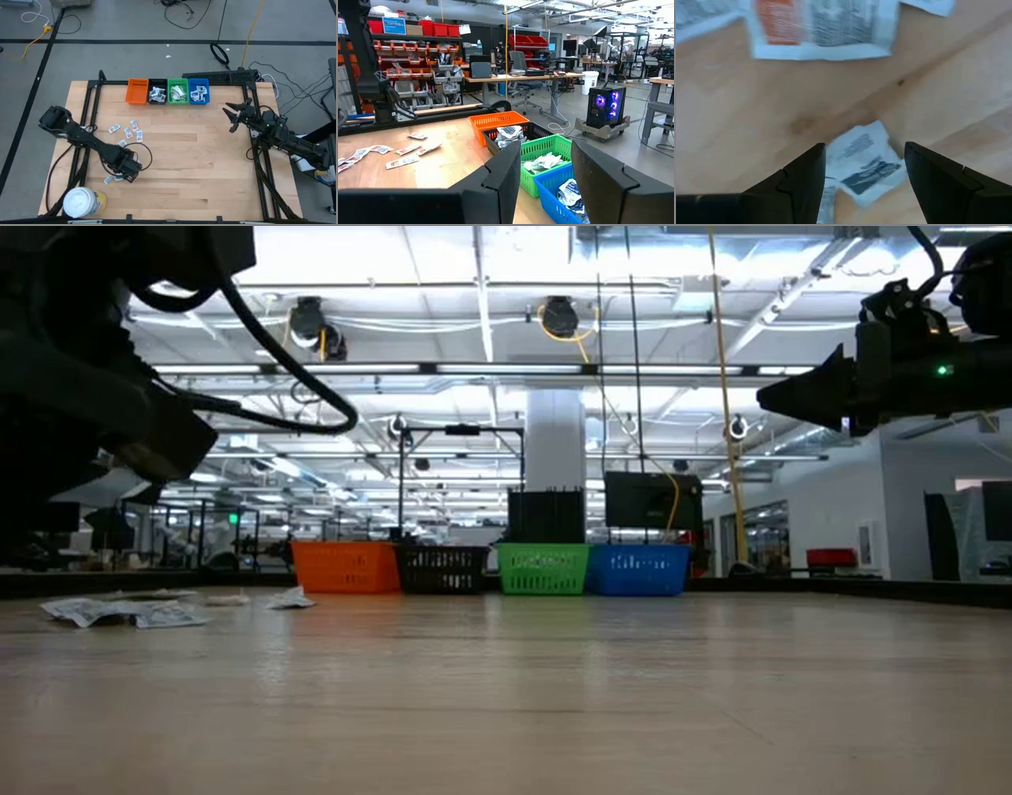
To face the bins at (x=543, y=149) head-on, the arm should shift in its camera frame down.
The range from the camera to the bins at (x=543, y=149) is 466 millimeters.
